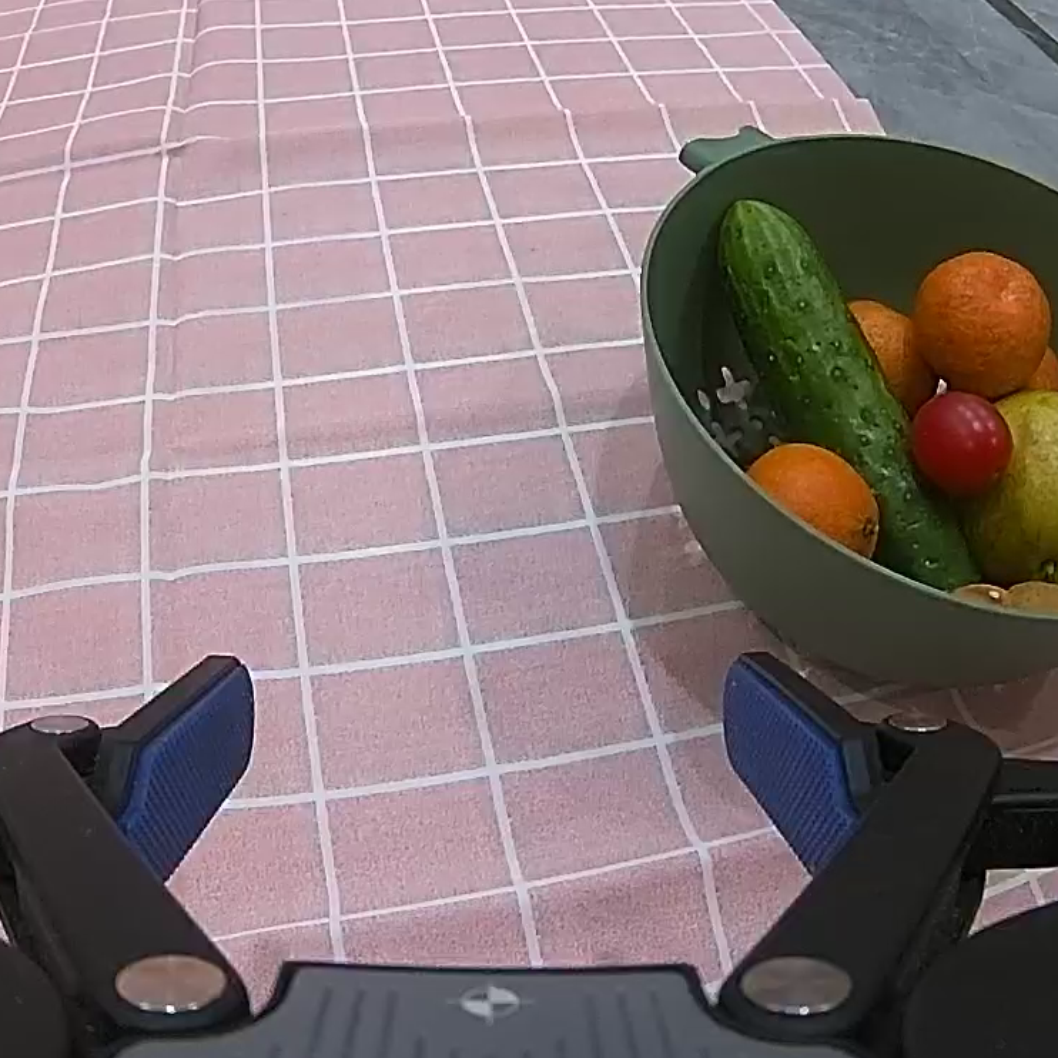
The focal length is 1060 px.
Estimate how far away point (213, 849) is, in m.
0.254
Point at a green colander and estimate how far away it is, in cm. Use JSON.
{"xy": [881, 206], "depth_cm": 34.8}
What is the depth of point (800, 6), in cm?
146.1
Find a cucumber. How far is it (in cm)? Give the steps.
Location: (794, 322)
Edges: (789, 425), (882, 377)
Apparent size = √((882 - 789)² + (425 - 377)²) = 105 px
Real size ≈ 3.2 cm
Depth = focal length × real size / apparent size = 1060 × 3.2 / 105 = 32.3 cm
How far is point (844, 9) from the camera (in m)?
1.464
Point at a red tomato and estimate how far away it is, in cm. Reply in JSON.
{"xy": [961, 444], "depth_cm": 27.6}
